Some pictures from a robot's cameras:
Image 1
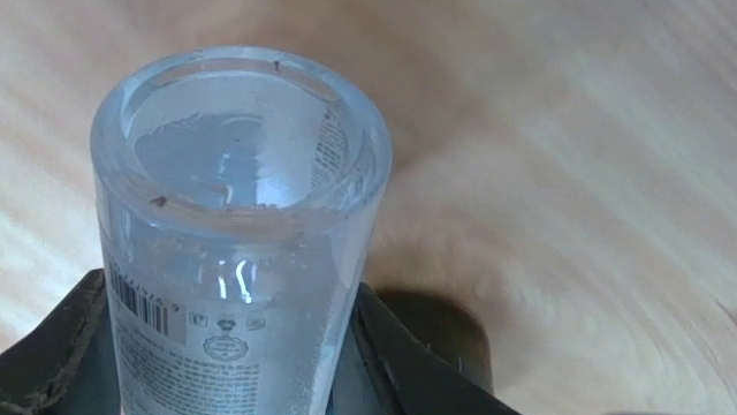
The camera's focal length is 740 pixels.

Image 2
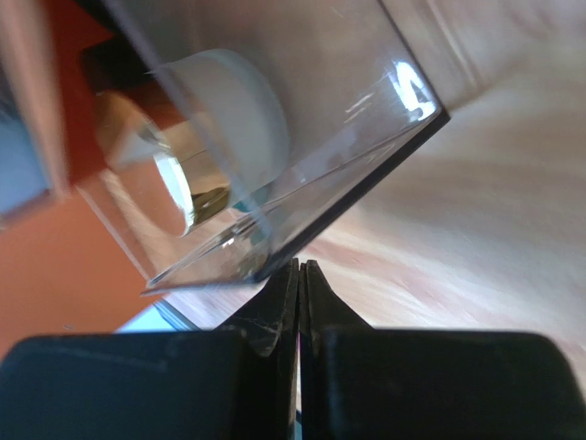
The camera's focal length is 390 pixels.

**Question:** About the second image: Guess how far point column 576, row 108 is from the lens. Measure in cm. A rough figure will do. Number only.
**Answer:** 8

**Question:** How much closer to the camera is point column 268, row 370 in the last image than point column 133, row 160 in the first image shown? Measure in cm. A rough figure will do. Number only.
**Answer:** 5

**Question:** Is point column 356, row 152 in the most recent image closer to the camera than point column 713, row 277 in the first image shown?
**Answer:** Yes.

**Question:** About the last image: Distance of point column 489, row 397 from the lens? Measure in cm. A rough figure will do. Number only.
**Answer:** 3

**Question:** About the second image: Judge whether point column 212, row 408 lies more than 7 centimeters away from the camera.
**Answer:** No.

